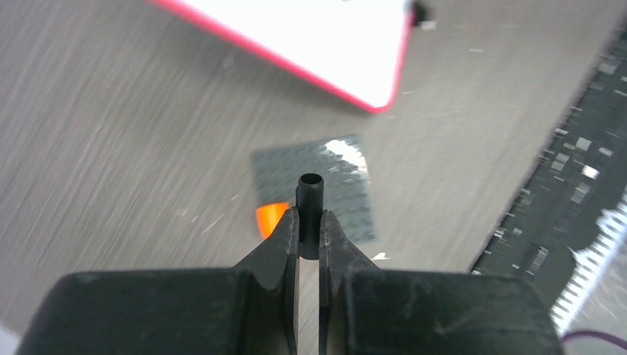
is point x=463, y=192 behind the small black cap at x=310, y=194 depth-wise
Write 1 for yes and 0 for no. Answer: 1
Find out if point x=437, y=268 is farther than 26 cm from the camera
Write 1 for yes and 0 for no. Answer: 1
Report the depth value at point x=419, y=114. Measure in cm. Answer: ~37.9 cm.
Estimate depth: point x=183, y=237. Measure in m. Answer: ~0.389 m.
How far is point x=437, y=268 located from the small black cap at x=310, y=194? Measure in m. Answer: ~0.309 m.
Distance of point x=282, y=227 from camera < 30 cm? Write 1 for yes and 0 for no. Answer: 1
